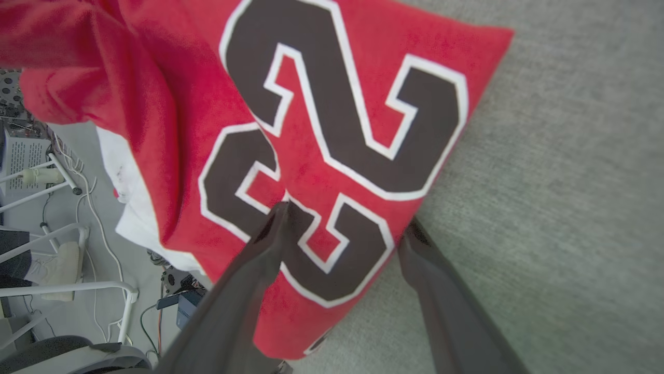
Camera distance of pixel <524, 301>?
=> Relative to the camera, pixel <524, 301> sits at a depth of 8.5 centimeters.
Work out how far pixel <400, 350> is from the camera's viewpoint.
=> Seen from the camera, pixel <400, 350> lies at a depth of 11.3 centimeters.
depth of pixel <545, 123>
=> Pixel <545, 123> sits 7.6 centimeters from the camera.
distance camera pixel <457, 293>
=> Looking through the camera, pixel <457, 293> is about 6.6 centimeters away.
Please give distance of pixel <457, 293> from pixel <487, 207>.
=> Pixel <457, 293> and pixel <487, 207> are 3.5 centimeters apart.
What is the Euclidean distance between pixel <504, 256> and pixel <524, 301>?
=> The vector from pixel <504, 256> to pixel <524, 301> has a length of 1.7 centimeters.
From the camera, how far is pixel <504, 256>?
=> Judging by eye, pixel <504, 256> is 8.6 centimeters from the camera.
